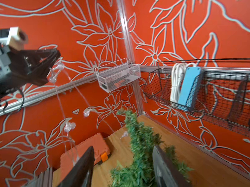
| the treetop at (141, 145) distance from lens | 18.5 cm. |
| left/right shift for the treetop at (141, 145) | Right 3.0 cm. |
